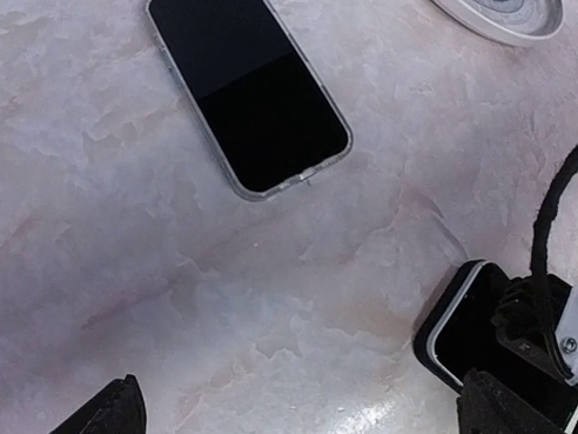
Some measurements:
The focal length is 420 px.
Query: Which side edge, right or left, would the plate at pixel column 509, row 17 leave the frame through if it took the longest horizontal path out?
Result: Left.
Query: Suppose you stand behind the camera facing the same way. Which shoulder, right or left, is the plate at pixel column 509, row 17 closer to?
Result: Right.
